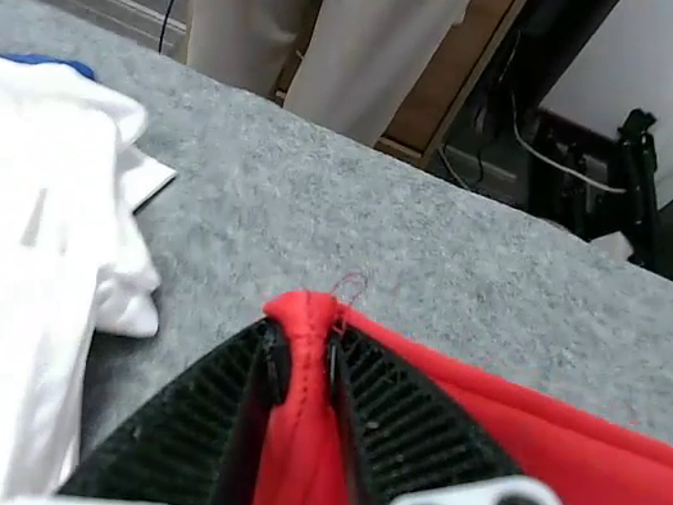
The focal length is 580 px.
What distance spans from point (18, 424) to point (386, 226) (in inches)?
8.56

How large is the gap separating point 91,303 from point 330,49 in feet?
1.50

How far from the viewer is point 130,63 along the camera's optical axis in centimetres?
38.3

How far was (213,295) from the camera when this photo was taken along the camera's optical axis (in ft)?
0.97

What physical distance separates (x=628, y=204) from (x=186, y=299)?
3.770 feet

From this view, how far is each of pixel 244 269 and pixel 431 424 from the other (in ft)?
0.74

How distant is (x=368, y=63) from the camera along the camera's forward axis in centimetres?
61.0

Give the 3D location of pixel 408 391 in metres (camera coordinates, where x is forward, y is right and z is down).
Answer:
(0.106, 0.013, 0.025)

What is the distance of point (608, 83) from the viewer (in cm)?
128.5

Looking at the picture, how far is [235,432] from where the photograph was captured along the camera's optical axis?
9.7cm

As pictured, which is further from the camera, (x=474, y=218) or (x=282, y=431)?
(x=474, y=218)

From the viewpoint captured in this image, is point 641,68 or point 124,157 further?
point 641,68

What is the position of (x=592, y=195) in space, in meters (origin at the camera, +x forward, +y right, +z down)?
(1.311, 0.570, -0.127)

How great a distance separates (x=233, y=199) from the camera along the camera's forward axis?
33.7 cm

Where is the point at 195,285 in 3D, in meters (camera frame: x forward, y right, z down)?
(0.295, -0.072, 0.017)

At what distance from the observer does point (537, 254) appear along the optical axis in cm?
35.5

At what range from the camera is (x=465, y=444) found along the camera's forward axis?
0.299ft

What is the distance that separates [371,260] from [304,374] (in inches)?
8.12

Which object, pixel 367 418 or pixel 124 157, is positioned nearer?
pixel 367 418

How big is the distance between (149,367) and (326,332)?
0.15m

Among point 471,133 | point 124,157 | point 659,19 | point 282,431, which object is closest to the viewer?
point 282,431

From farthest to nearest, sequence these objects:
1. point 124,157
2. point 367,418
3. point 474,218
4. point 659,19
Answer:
1. point 659,19
2. point 474,218
3. point 124,157
4. point 367,418

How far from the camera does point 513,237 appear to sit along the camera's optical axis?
0.36 m
